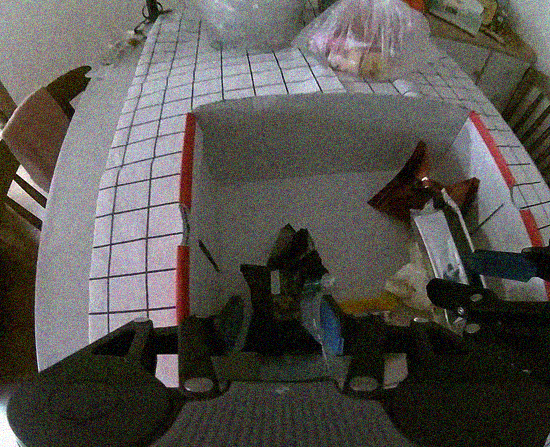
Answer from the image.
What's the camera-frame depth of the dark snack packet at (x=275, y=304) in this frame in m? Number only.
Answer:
0.188
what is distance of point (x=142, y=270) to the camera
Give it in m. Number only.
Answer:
0.259
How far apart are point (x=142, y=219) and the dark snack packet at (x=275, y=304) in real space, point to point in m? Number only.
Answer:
0.186
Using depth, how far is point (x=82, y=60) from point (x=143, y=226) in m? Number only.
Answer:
0.770
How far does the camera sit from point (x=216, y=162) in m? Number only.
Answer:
0.265
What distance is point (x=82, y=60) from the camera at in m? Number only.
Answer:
0.612
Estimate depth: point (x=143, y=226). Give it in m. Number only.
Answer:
0.282
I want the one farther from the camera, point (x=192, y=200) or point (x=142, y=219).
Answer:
point (x=142, y=219)
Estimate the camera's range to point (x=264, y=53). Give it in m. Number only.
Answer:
0.438
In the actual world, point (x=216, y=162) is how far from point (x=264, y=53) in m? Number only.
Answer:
0.303
